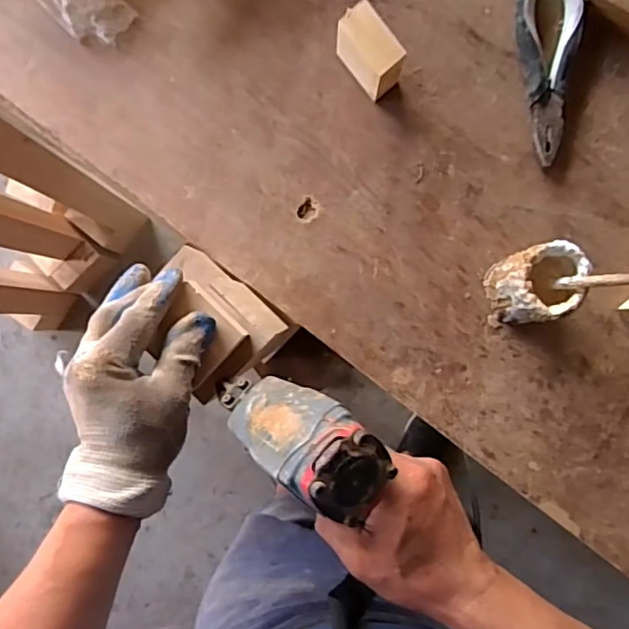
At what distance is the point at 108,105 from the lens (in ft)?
1.937

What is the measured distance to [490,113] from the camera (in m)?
0.593

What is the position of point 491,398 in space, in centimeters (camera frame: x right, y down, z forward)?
(18.2, 9.1, 58.5)

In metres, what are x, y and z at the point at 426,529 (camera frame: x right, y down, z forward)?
(0.069, 0.135, 0.339)

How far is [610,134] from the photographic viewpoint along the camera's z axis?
591mm

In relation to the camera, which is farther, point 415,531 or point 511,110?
point 511,110

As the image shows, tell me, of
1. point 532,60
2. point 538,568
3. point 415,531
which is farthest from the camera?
point 538,568

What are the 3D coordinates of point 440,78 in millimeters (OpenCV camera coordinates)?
(121, -221, 592)

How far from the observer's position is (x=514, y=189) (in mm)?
594

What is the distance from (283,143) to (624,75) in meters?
0.331

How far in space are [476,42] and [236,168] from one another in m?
0.258

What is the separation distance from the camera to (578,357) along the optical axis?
588 millimetres

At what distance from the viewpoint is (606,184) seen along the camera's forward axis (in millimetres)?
590

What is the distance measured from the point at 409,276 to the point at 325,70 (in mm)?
216

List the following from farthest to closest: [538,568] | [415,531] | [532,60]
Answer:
[538,568] → [532,60] → [415,531]

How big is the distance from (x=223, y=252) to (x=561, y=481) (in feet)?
1.377

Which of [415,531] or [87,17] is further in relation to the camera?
[87,17]

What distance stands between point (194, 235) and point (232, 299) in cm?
15.2

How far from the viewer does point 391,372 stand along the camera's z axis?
22.97 inches

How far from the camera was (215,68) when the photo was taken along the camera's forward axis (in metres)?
0.595

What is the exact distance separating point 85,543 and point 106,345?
0.131m

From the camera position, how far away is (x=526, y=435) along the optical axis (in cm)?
58.1

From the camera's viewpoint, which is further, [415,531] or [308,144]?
[308,144]
